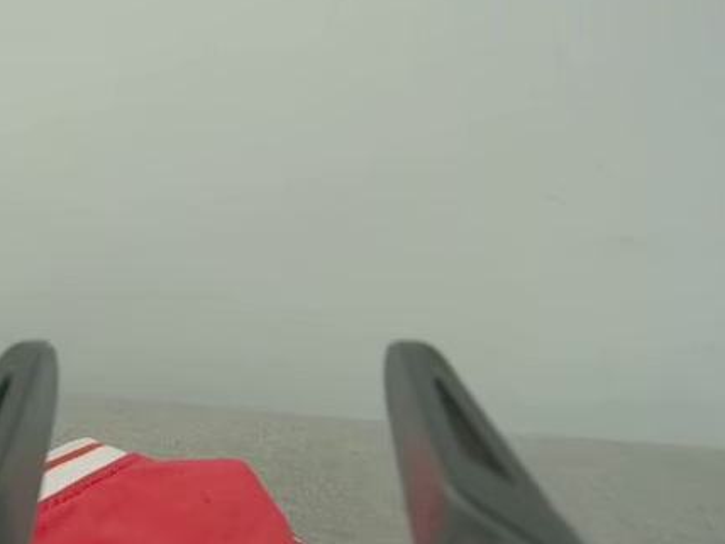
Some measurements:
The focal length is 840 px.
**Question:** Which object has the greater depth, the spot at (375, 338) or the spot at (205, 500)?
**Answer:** The spot at (375, 338).

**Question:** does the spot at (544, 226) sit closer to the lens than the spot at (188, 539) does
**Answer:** No.

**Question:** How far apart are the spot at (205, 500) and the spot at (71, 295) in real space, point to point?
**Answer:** Around 38.0 cm.

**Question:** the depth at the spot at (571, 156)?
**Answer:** Around 60.4 cm.

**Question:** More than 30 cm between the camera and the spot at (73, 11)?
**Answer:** Yes.

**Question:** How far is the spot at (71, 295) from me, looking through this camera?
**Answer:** Around 63.1 cm.

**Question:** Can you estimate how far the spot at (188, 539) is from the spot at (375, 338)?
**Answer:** Around 37.5 cm.

